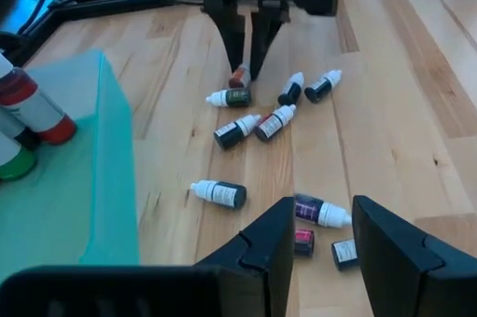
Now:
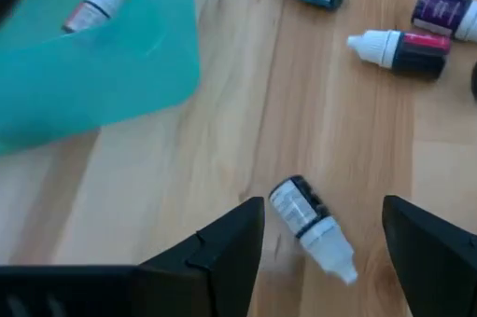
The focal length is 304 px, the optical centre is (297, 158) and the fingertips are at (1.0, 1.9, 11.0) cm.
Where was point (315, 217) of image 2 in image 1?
out of view
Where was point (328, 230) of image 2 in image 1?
out of view
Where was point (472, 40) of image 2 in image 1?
[329, 226]
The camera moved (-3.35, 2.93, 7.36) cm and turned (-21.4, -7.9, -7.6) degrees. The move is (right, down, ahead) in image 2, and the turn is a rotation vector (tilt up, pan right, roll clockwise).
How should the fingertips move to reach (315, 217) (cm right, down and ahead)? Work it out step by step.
Same point in image 1: out of view, so can't triangulate
Estimated depth ≈ 12.2 cm
Right of the camera = (x − centre x) × depth / focal length = (315 − 297) × 12.2 / 304 = 0.7 cm
Down from the camera = (y − centre y) × depth / focal length = (217 − 158) × 12.2 / 304 = 2.4 cm
From the fingertips = (right, down, depth) − fingertips = (0.7, 2.4, 12.2) − (1.0, 1.9, 11.0) = (-0.3, 0.5, 1.2) cm
Would closing now pinch that exact spot? maybe
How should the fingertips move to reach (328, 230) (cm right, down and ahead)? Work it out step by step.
Same point in image 1: out of view, so can't triangulate
Estimated depth ≈ 12.2 cm
Right of the camera = (x − centre x) × depth / focal length = (328 − 297) × 12.2 / 304 = 1.2 cm
Down from the camera = (y − centre y) × depth / focal length = (230 − 158) × 12.2 / 304 = 2.9 cm
From the fingertips = (right, down, depth) − fingertips = (1.2, 2.9, 12.2) − (1.0, 1.9, 11.0) = (0.2, 1.0, 1.2) cm
Would closing now pinch that exact spot? maybe
